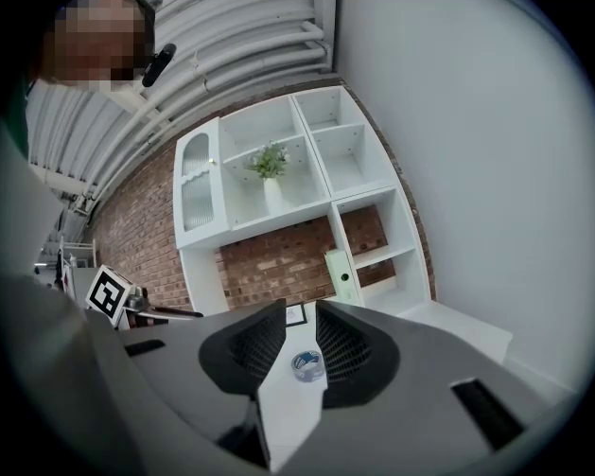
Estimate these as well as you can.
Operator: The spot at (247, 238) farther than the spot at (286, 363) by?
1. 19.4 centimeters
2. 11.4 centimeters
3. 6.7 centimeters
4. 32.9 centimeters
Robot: 4. 32.9 centimeters
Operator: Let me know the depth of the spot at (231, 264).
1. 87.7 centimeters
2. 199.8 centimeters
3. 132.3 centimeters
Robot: 1. 87.7 centimeters
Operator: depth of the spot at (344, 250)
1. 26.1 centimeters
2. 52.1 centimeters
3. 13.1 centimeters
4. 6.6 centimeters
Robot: 2. 52.1 centimeters
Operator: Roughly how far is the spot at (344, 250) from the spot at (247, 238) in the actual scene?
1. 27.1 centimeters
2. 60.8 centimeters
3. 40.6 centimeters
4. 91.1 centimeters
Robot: 2. 60.8 centimeters
